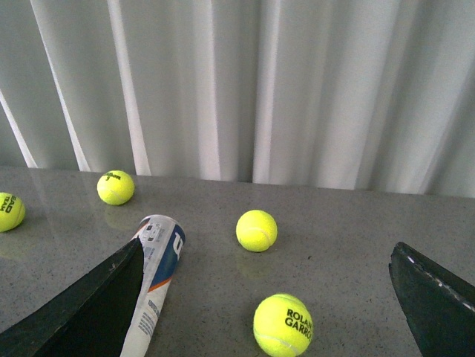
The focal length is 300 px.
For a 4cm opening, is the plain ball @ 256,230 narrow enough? no
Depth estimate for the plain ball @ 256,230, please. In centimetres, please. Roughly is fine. About 45cm from the camera.
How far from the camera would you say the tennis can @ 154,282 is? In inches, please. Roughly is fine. 14in, roughly.
